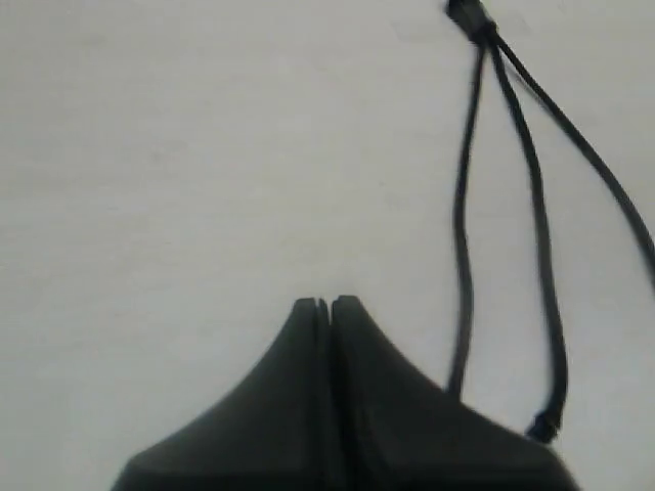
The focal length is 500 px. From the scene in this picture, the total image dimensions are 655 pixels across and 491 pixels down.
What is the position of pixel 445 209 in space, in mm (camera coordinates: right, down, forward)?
(87, -10, 366)

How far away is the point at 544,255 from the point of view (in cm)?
35.6

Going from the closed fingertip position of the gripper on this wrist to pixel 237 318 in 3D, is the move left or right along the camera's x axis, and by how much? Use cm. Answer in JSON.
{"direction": "left", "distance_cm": 5.3}

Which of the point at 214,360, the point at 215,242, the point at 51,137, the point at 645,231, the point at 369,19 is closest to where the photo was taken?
the point at 214,360

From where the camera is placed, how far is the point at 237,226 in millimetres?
332

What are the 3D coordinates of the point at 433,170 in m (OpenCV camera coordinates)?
(0.082, -0.040, 0.385)

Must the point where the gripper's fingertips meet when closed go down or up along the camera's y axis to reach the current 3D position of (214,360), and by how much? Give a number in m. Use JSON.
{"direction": "down", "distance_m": 0.045}

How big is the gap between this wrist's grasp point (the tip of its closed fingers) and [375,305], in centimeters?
19.8

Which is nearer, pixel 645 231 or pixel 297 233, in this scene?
pixel 297 233

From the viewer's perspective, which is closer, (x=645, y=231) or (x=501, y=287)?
(x=501, y=287)

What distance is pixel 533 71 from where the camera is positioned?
1.550 feet

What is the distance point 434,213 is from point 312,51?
0.612ft

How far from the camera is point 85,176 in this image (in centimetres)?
33.5

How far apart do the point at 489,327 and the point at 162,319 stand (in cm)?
19.9

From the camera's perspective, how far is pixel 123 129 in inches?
14.26

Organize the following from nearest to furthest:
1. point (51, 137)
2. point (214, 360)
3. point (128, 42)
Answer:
point (214, 360) < point (51, 137) < point (128, 42)

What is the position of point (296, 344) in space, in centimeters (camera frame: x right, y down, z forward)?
(-0.5, 2.2, 9.2)

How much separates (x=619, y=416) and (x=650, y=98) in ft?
1.044

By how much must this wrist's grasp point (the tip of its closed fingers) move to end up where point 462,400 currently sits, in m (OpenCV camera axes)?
(0.076, 0.070, 0.170)

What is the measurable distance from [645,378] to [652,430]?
0.031 m

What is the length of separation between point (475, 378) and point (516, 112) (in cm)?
24.2

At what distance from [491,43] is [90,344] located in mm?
418

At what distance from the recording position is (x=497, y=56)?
18.46 inches

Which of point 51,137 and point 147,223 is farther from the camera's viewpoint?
point 51,137

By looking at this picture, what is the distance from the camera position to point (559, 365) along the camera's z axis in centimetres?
31.0

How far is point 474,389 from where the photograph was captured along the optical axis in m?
0.294

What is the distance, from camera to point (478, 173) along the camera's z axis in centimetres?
39.0
